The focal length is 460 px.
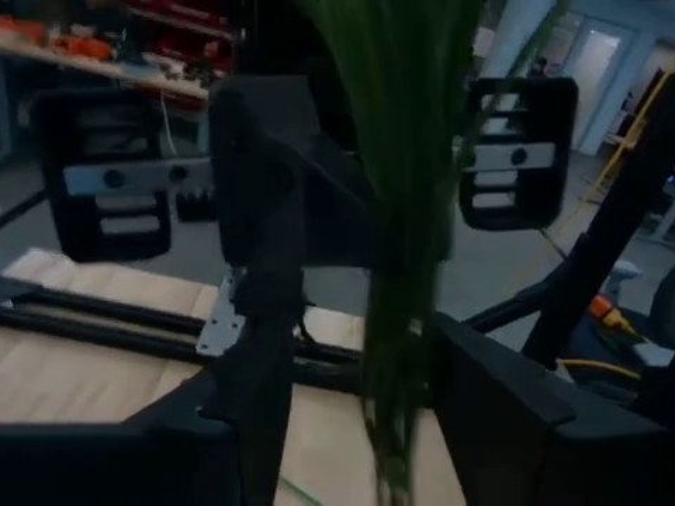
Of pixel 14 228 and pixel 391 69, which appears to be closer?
pixel 391 69

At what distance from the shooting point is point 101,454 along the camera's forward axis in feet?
0.11

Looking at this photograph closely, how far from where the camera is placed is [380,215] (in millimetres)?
103

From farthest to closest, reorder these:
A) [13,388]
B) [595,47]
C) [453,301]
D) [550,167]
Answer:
1. [595,47]
2. [453,301]
3. [13,388]
4. [550,167]

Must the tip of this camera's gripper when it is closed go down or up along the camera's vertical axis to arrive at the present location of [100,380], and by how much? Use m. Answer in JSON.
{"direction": "down", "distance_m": 0.137}

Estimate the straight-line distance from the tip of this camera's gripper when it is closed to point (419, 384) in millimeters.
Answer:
17

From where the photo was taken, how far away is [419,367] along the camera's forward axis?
109 mm

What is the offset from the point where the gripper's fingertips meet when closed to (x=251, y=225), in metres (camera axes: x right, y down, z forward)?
(-0.034, -0.029, 0.031)

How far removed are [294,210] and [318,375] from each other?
540 millimetres

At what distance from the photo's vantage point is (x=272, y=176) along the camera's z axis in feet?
0.43

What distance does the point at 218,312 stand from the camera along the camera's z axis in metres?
0.68

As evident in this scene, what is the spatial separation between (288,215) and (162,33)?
387.2 centimetres

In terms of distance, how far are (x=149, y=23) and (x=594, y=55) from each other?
4644 millimetres

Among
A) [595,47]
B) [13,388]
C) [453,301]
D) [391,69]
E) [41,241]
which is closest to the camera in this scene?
[391,69]

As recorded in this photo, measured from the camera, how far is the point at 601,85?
5224 millimetres

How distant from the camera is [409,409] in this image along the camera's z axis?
113 millimetres

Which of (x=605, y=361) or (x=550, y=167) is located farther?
(x=605, y=361)

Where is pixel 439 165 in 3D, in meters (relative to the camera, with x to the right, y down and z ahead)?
(0.022, -0.019, 0.098)

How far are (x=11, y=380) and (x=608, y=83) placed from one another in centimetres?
616.6

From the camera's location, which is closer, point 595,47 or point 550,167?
point 550,167

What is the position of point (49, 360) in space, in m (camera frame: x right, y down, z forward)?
(-0.362, 0.135, 0.556)

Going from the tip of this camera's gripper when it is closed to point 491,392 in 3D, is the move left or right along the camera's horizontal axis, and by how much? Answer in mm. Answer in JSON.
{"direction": "right", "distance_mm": 18}

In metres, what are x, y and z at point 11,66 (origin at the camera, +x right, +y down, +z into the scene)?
(-2.010, -1.151, 2.729)

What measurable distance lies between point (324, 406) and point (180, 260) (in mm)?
2128

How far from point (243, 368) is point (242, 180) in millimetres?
75

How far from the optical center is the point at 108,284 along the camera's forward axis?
70.8 cm

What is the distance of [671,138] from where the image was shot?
0.46 m
